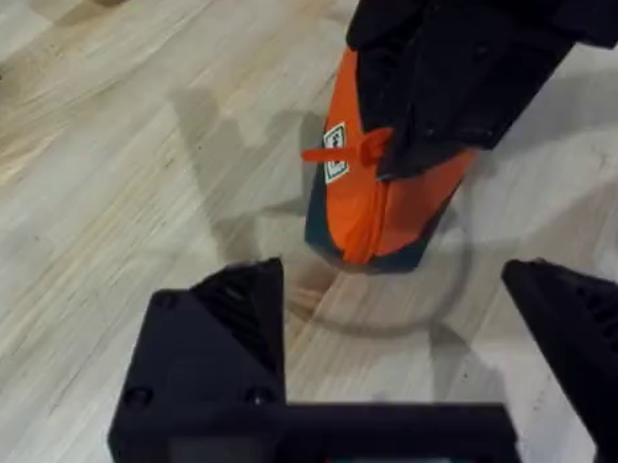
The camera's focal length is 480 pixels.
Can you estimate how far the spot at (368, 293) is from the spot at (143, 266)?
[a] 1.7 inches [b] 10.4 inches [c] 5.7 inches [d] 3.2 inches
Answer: [c]
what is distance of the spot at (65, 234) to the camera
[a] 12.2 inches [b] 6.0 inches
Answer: [a]
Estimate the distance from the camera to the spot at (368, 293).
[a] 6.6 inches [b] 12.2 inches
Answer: [b]
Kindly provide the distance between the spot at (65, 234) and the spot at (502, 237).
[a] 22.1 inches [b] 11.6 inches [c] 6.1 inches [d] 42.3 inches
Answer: [b]
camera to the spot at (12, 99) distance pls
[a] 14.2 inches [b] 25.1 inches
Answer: [a]
